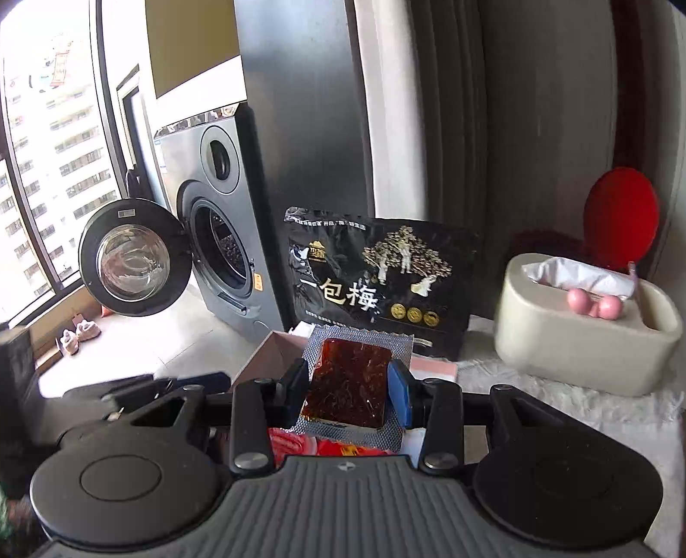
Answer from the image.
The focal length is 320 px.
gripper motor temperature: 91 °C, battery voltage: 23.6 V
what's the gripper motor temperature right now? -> 91 °C
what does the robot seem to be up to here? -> moving a packaged snack into or out of a box
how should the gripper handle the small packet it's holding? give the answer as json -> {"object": "small packet", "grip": "gentle but firm", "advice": "hold it by the sides and don't squeeze hard enough to burst the wrapper"}
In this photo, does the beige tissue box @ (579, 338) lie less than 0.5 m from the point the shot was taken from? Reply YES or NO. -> YES
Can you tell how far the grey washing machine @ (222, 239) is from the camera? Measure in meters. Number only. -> 1.171
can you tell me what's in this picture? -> a black gripper holds a clear packet with something dark brown inside over an open box, with a black snack bag, a cream tissue box and a front-loading washer around it.
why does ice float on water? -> ice is less dense than liquid water because its molecules spread out as it freezes.
